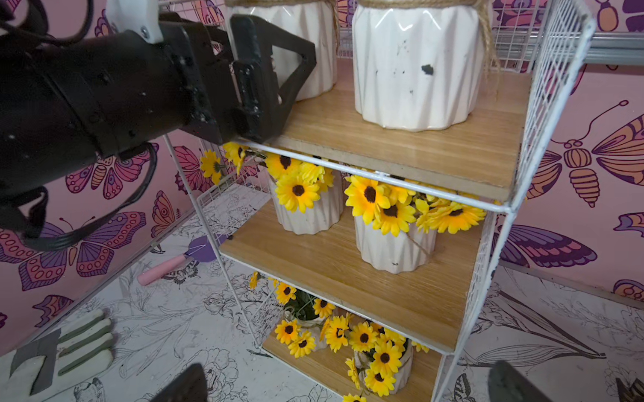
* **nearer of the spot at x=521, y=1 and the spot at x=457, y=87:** the spot at x=457, y=87
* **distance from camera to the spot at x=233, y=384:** 19.1 inches
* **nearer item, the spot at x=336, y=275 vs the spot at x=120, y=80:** the spot at x=120, y=80
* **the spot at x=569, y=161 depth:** 17.9 inches
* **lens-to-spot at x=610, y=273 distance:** 19.8 inches
